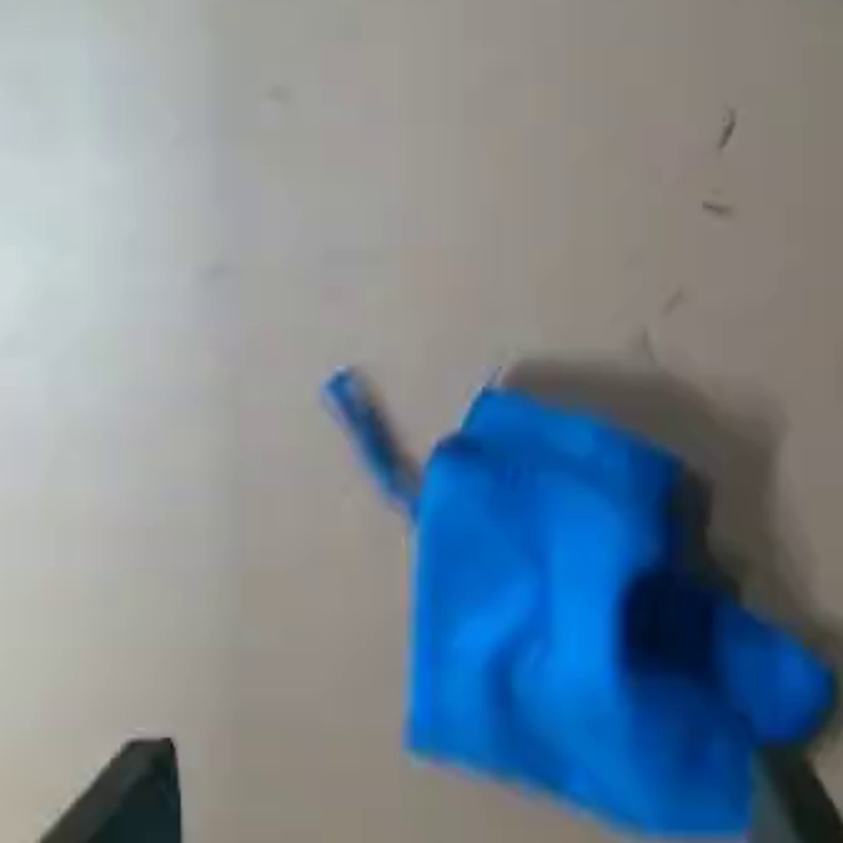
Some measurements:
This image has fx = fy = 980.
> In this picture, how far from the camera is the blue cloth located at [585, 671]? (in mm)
Approximately 283 mm
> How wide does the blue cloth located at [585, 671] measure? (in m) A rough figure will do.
Approximately 0.14 m
